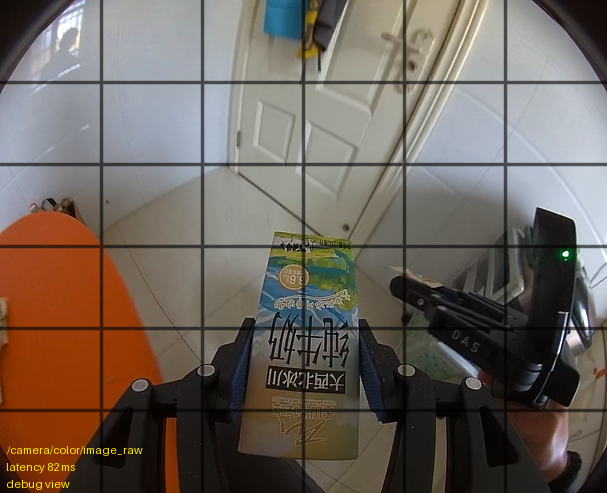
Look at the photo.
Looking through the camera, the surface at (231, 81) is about 97.0 cm away.
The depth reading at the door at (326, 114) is 89.5 cm.
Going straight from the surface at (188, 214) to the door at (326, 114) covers 85.3 cm.
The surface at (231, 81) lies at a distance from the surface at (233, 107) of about 16.8 cm.
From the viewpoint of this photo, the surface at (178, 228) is 108.6 cm away.
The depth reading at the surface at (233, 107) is 111.5 cm.
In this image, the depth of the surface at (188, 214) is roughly 115.5 cm.
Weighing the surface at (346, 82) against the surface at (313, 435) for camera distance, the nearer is the surface at (313, 435).
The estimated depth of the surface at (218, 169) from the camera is 139.5 cm.
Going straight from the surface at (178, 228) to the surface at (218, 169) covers 52.9 cm.
